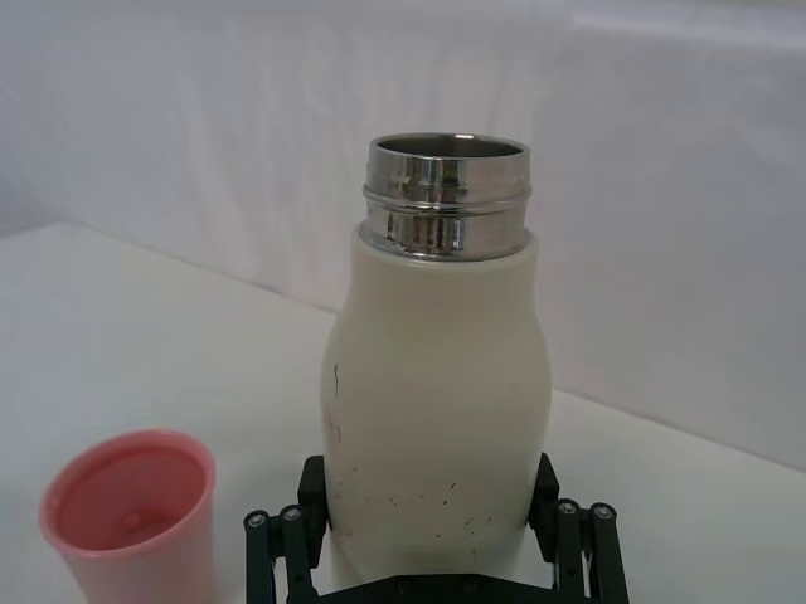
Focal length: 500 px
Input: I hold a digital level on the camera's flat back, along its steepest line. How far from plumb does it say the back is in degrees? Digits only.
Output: 29
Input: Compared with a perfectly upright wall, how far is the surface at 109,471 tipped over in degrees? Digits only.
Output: 10
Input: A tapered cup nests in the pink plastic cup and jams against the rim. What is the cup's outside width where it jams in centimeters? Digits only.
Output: 6
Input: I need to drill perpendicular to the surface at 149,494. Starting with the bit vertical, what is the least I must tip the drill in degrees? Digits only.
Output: 83
